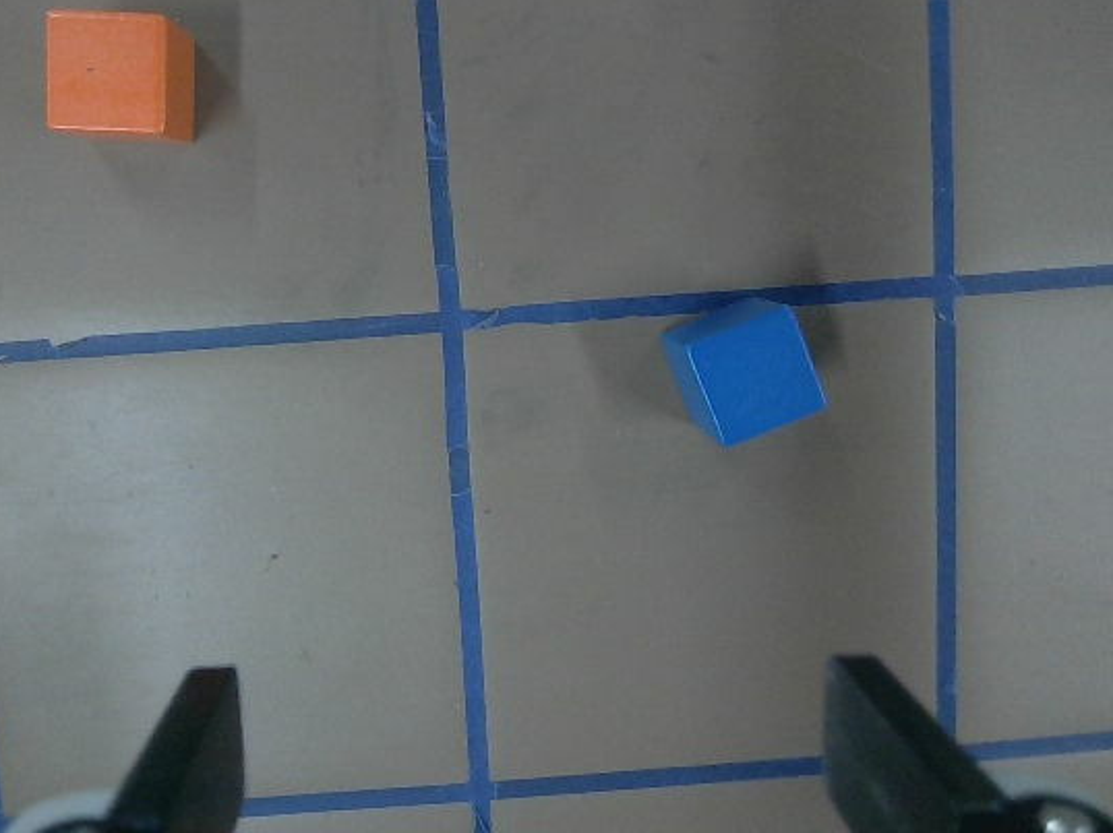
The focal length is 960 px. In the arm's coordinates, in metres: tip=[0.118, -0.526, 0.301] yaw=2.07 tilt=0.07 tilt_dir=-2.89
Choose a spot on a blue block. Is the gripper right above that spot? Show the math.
Blue block: at (743, 366)
Spot straight below the gripper: (472, 429)
Offset right in the image ≈ 0.115 m
Offset up in the image ≈ 0.032 m
Image right, in the arm's axes = (cos(yaw), sin(yaw)) = (cos(2.07), sin(2.07)) = (-0.479, 0.878)
Image up, in the arm's axes = (-sin(yaw), cos(yaw)) = (-0.878, -0.479)
Move = offset right × image right + offset up × image up = 0.115 × (-0.479, 0.878) + 0.032 × (-0.878, -0.479) = (-0.083, 0.086) m
Goal = tip + move = (0.118, -0.526) + (-0.083, 0.086) = (0.035, -0.440) m
Distance to move = √((-0.083)² + 0.086²) = 0.120 m
Lined up (within 0.02 m)? 0.120 ≥ 0.02, so no
